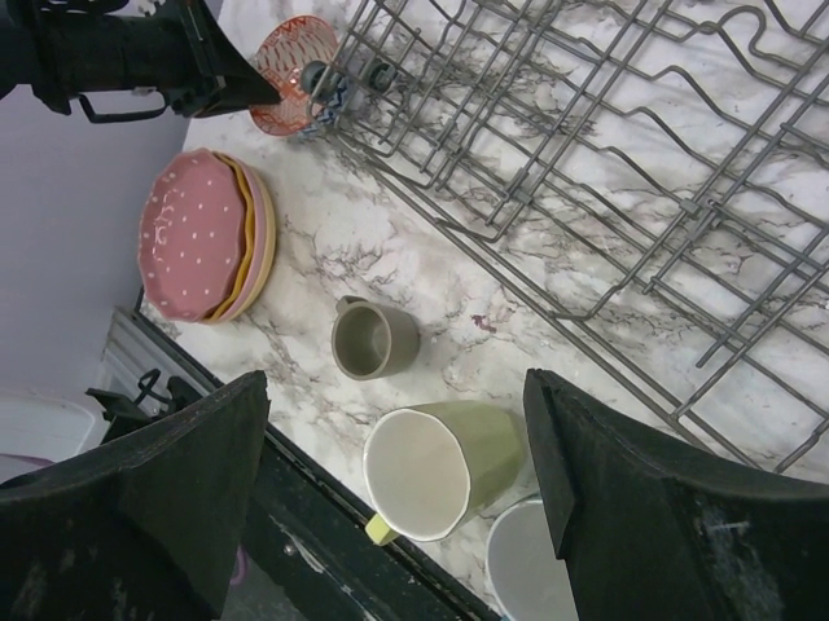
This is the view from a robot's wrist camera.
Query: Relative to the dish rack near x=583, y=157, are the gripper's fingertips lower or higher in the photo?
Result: lower
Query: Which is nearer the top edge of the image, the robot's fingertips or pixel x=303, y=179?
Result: pixel x=303, y=179
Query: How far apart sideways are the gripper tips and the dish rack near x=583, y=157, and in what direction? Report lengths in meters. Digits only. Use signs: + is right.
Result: 0.133
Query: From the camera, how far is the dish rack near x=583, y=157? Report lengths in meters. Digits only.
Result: 0.384
